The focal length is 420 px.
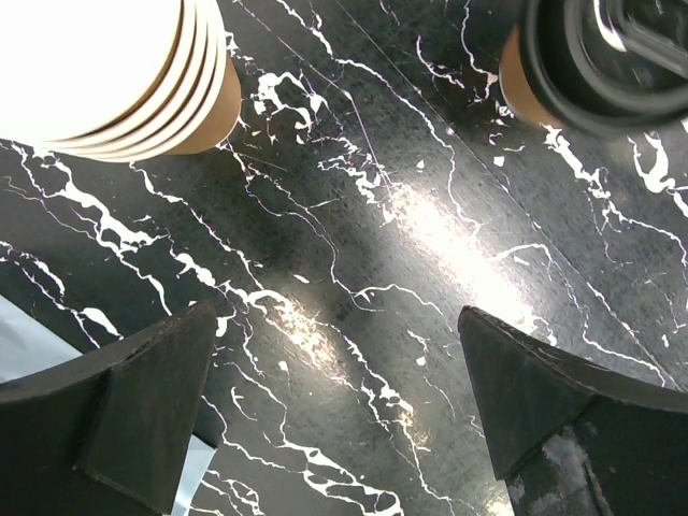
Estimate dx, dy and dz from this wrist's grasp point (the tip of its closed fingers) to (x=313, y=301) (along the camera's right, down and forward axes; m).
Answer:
(-0.019, 0.006, 0.121)

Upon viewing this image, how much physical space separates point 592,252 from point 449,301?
0.320 feet

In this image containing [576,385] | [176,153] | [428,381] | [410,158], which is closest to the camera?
[576,385]

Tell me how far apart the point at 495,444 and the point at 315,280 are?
167mm

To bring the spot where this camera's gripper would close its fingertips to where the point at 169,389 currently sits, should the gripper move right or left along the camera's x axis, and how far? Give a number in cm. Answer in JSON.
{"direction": "left", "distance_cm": 4.4}

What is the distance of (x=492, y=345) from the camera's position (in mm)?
120

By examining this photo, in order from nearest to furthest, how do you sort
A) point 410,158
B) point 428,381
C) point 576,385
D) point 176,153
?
point 576,385, point 176,153, point 410,158, point 428,381

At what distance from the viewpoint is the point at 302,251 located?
0.871 ft

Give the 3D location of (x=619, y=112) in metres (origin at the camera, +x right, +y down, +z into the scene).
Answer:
(0.108, -0.059, 0.163)

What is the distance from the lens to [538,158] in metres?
0.259

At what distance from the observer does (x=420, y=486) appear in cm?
29.0

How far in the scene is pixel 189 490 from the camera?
0.935 ft

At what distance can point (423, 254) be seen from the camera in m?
0.267

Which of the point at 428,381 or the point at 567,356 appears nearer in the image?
the point at 567,356

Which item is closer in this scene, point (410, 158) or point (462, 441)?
point (410, 158)

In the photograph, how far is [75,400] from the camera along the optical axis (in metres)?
0.071

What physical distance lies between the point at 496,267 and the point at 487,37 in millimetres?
140

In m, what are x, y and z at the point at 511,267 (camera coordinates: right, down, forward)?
(0.106, 0.003, 0.269)

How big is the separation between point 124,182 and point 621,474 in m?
0.277

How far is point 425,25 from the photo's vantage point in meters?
0.247

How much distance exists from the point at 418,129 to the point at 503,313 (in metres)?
0.130

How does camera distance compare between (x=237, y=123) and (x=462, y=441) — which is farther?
(x=462, y=441)

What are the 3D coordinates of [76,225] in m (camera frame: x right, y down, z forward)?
(-0.169, -0.023, 0.261)

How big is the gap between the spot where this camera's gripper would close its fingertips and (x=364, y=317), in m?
0.125

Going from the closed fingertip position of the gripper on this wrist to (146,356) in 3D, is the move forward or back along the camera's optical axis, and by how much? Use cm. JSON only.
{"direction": "back", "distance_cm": 5.3}

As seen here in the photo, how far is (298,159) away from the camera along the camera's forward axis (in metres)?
0.257

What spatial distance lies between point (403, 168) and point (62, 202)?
21.3 centimetres
